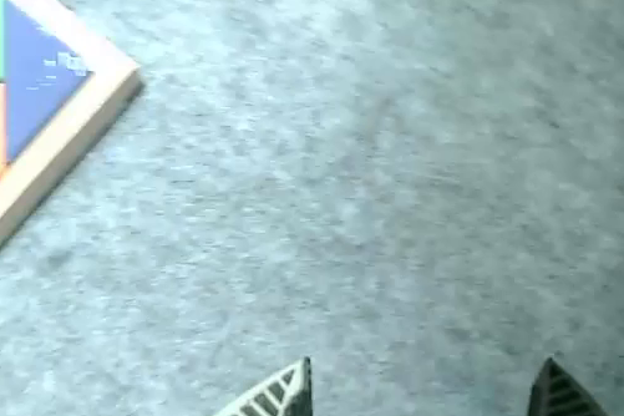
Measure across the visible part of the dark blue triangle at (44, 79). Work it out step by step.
Real size ≈ 2.6 cm
Opposite edges: (5, 80), (85, 78)
Apparent size = √((85 - 5)² + (80 - 78)²) = 80 px
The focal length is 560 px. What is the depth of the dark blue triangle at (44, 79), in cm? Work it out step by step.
Distance from the camera = focal length · real size / apparent size = 560 · 2.6 / 80 = 18.2 cm
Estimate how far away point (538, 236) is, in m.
0.187
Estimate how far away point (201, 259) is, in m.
0.189
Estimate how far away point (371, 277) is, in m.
0.188
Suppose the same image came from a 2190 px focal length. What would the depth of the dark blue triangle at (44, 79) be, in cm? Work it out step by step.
Distance from the camera = focal length · real size / apparent size = 2190 · 2.6 / 80 = 71.2 cm
